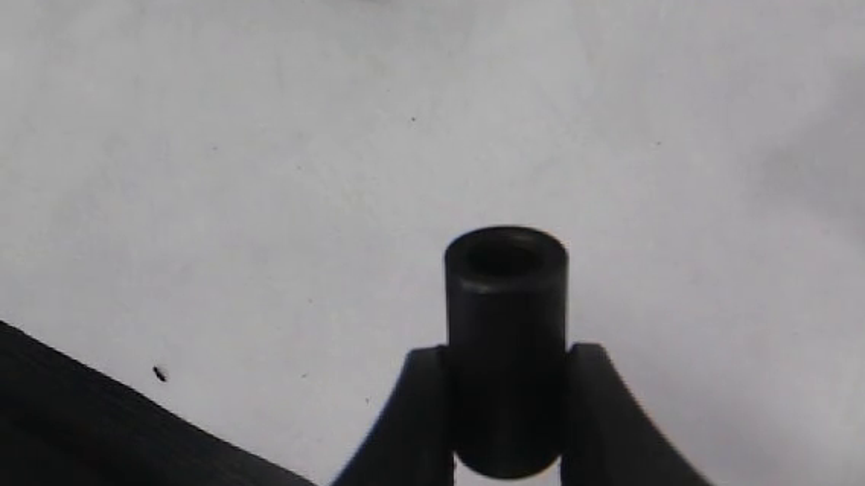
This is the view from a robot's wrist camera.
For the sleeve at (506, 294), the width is 1.6 centimeters.
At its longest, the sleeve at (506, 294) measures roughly 3.6 centimeters.
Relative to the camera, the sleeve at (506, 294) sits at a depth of 9.9 centimeters.
